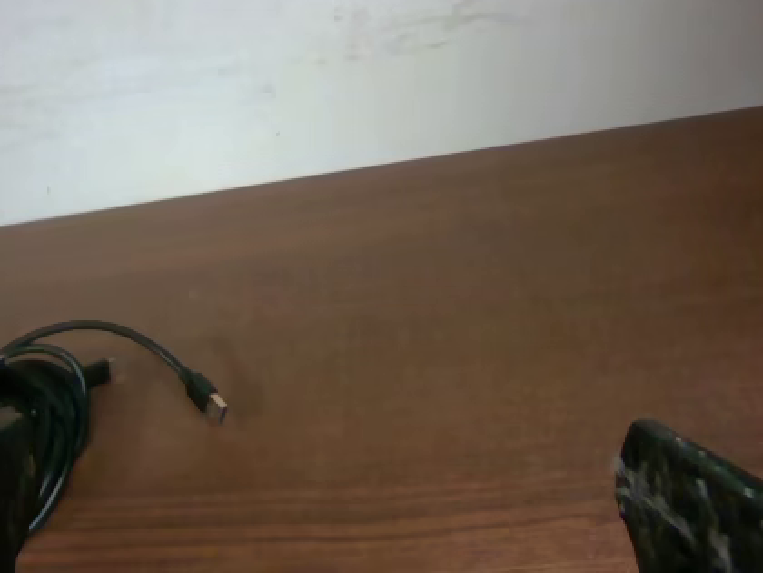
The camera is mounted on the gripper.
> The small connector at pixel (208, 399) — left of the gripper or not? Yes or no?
Yes.
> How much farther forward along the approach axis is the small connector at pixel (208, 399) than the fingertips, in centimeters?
20.9
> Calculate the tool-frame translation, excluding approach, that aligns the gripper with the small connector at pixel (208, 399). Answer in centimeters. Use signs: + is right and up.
-7.4, -16.0
